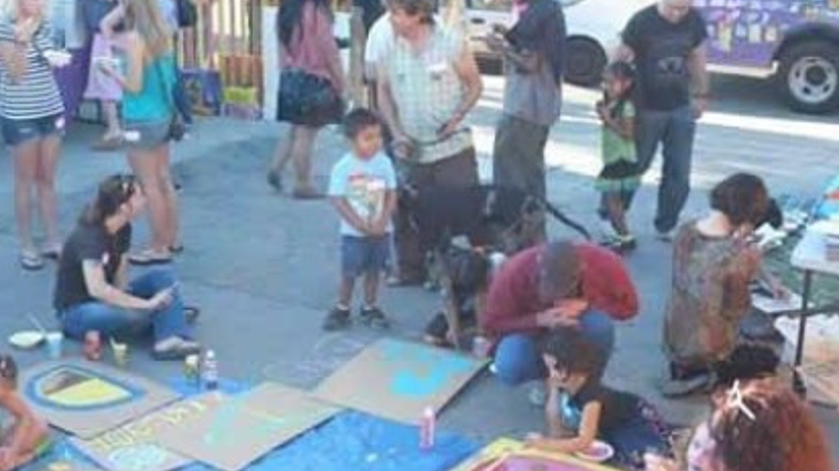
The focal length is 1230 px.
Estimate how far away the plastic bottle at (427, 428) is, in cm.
467.6
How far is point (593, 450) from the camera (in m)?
4.48
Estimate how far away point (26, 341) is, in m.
5.47
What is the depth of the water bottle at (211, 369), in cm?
517.2
